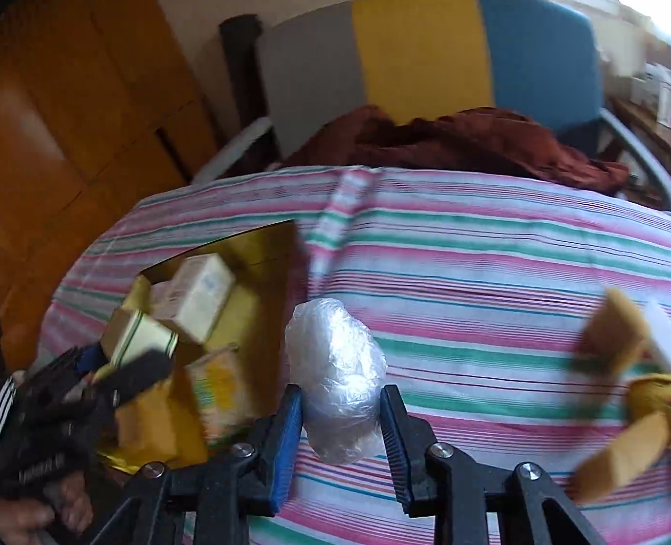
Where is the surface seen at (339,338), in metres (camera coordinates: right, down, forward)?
(0.001, 0.027, 0.120)

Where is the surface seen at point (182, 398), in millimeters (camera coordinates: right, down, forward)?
(-171, 133, 277)

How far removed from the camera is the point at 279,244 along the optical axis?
0.357 meters

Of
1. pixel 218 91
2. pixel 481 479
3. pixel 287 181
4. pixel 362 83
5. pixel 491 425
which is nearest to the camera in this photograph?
pixel 481 479

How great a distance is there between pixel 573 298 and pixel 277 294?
1.082 ft

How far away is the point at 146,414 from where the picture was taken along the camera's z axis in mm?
215

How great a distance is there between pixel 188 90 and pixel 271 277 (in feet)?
4.553

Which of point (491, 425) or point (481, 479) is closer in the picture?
point (481, 479)

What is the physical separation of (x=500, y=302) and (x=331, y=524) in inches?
9.80

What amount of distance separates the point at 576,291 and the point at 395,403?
279mm

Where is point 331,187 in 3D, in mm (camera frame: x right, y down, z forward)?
(-7, -136, 465)

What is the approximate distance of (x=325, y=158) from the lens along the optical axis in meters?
0.594

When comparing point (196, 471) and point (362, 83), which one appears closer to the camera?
point (196, 471)

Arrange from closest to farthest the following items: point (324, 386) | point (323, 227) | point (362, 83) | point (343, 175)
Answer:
point (324, 386), point (323, 227), point (343, 175), point (362, 83)

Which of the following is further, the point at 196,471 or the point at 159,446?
the point at 159,446

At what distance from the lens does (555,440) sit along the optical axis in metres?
0.162

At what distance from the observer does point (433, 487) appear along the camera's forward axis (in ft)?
0.190

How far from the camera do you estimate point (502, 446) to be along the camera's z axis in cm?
17.5

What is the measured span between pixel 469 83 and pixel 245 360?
3.006 feet

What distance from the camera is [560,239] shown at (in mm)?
293

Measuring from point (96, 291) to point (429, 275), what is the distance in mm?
698

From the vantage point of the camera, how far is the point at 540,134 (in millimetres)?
421

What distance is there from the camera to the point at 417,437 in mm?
77
